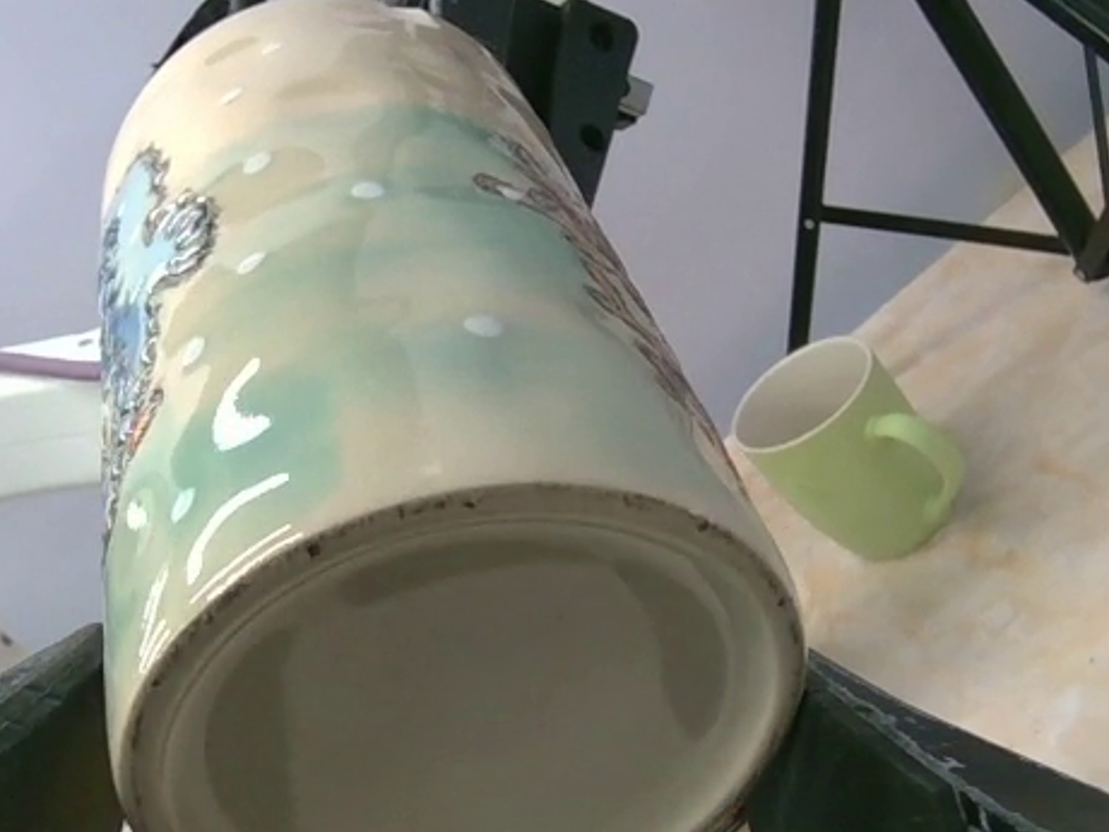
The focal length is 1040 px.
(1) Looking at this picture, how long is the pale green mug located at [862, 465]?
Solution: 12.0 centimetres
